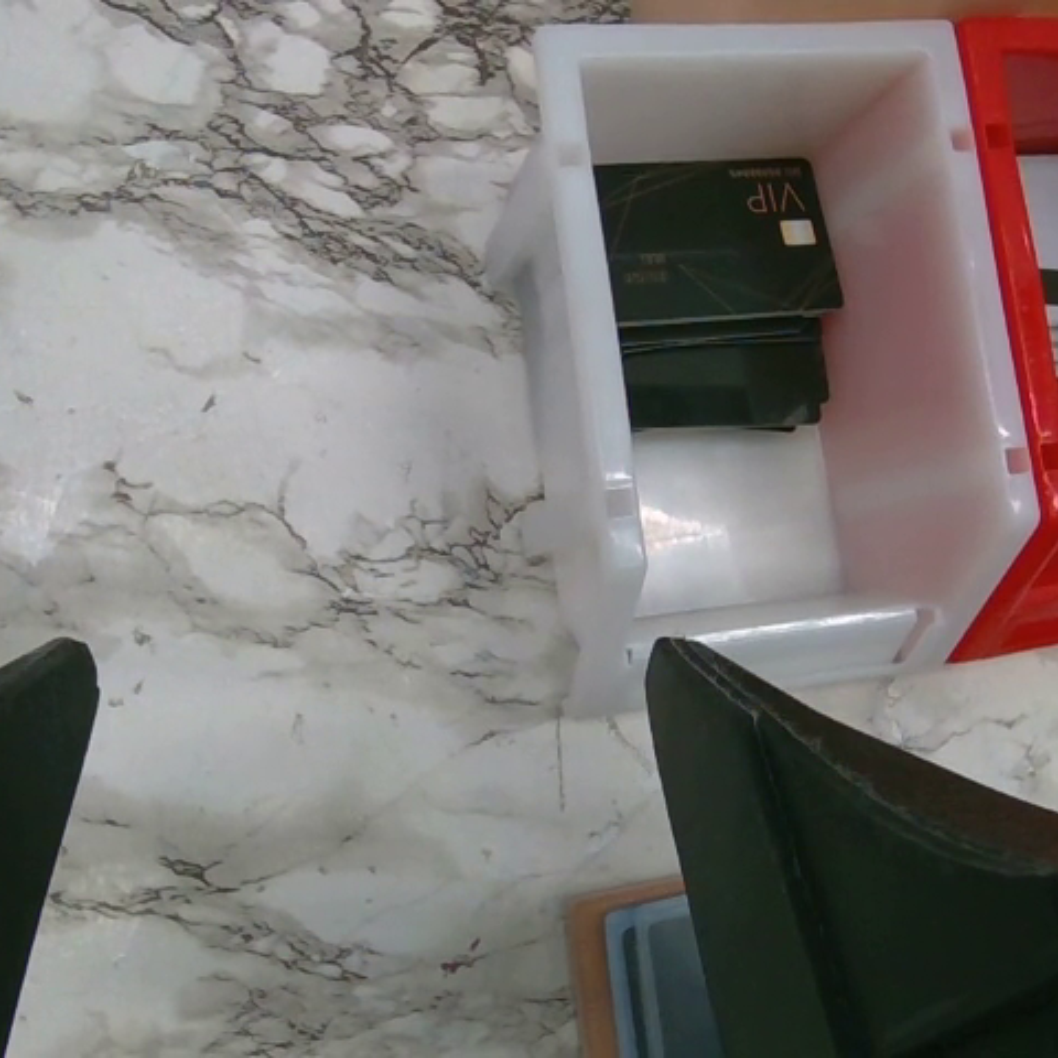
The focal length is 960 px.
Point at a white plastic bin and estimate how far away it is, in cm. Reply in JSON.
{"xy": [812, 545], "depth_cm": 31.9}
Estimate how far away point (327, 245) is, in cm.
30.7
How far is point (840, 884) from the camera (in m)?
0.086
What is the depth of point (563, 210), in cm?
23.7
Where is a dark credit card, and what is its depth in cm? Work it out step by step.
Pixel: (719, 254)
Endpoints: (713, 164), (724, 318)
Size in the image = √((724 − 713)² + (318 − 164)²) = 154 px
Real size ≈ 5.1 cm
Depth = focal length × real size ÷ size in the image = 960 × 5.1 ÷ 154 = 31.8 cm
